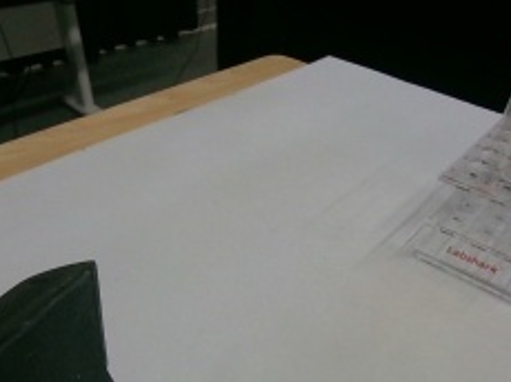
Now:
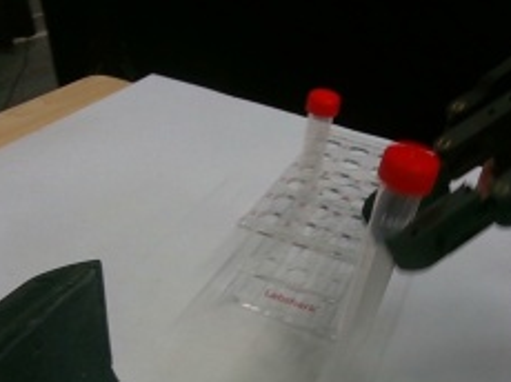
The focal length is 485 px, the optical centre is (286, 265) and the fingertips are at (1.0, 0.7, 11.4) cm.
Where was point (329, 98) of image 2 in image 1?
out of view
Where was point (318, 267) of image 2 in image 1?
[509, 226]
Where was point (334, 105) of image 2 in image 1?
out of view
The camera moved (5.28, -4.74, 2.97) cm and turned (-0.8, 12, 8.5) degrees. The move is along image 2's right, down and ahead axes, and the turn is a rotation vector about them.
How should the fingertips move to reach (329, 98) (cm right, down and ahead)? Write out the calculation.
Same point in image 1: out of view, so can't triangulate
Depth by eye ~ 32.5 cm
Right of the camera = (x - centre x) * depth / focal length = (329 - 286) * 32.5 / 485 = 2.9 cm
Down from the camera = (y - centre y) * depth / focal length = (98 - 265) * 32.5 / 485 = -11.2 cm
Offset = (right, down, depth) - fingertips = (2.9, -11.2, 32.5) - (1.0, 0.7, 11.4) = (1.9, -11.9, 21.1) cm
If I closed now, would that point be between the fingertips? no
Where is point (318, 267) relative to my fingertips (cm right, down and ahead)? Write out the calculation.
Same point in image 1: (509, 226)
Lens distortion: small
With the camera's turn undone = (509, 226) rotated by (0.8, -12, -8.5) degrees = (388, 199)
Shift in x = 388 - 318 = 70 px
Pixels from centre = 388 - 286 = 102 px
Depth = (focal length * move right - pixels from centre * move ahead) / shift = (485 * 5.28 - 102 * 2.97) / 70 = (2560.8 - 302.94) / 70 = 2257.86 / 70 = 32.3 cm
Right of the camera = (x - centre x) * depth / focal length = (318 - 286) * 32.3 / 485 = 2.1 cm
Down from the camera = (y - centre y) * depth / focal length = (267 - 265) * 32.3 / 485 = 0.1 cm
Offset = (right, down, depth) - fingertips = (2.1, 0.1, 32.3) - (1.0, 0.7, 11.4) = (1.1, -0.6, 20.9) cm
If I closed now, would that point be between the fingertips? no
